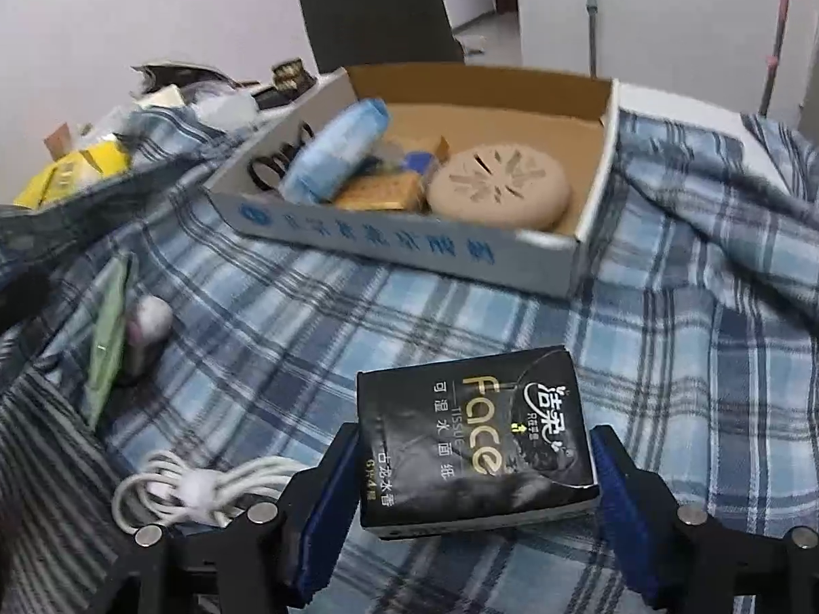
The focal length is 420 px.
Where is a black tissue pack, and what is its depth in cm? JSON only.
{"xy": [479, 441], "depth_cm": 10.5}
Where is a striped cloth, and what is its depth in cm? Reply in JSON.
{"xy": [735, 328], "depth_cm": 17.4}
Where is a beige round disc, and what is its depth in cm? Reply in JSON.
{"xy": [501, 184], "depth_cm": 22.6}
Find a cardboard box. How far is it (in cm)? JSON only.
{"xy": [558, 113], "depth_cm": 29.2}
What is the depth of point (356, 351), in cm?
18.9
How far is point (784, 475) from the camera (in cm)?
13.0
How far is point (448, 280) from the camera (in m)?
0.211
